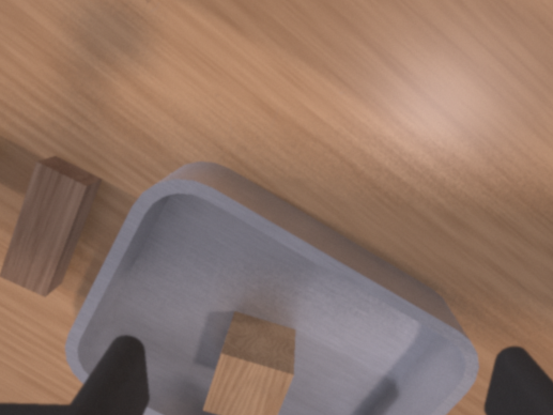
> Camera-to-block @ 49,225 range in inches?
9.5 in
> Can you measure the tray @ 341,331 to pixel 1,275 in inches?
8.8 in
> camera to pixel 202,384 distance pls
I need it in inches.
11.0 in
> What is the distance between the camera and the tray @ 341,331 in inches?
10.5 in
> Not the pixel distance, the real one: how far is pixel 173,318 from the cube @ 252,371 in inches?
3.0 in
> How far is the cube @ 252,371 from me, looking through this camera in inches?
9.0 in
